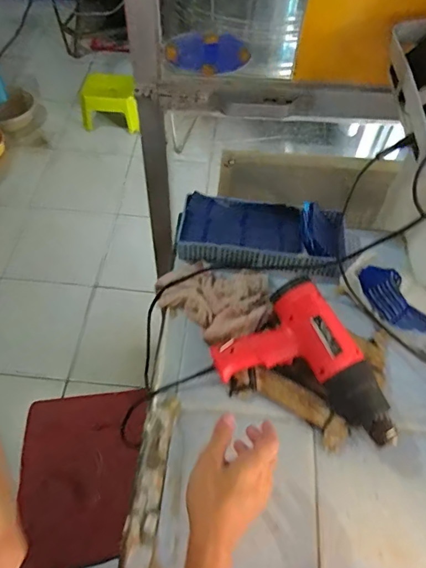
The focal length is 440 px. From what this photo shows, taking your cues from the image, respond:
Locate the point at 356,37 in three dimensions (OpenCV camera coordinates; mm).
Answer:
(228, -391, 699)

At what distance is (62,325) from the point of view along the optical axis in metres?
1.715

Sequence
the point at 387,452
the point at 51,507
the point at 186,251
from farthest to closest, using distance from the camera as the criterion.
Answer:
the point at 51,507 → the point at 186,251 → the point at 387,452

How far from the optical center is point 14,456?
54.85 inches

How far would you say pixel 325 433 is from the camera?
61.5 cm

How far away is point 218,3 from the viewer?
1.602 meters

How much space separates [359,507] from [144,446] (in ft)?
0.969

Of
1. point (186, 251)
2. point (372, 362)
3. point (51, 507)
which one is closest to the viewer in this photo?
point (372, 362)

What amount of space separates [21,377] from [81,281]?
45.1cm

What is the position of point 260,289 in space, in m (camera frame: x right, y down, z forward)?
(0.078, 0.009, 0.716)

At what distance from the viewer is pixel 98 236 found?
1965 millimetres

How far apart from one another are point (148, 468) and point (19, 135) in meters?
2.082

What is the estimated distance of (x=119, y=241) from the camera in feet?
6.290

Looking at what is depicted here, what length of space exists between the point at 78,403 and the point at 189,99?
3.645 feet

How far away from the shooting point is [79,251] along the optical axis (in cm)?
191.5

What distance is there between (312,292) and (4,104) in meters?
2.164

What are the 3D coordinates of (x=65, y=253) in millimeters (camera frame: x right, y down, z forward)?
(-641, -131, 1909)

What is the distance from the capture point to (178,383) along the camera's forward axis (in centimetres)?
65.1

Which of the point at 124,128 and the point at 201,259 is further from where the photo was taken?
the point at 124,128

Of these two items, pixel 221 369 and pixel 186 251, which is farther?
pixel 186 251

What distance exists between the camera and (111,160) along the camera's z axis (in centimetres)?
217.3

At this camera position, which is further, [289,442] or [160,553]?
[289,442]

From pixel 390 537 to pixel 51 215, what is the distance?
1.887 meters
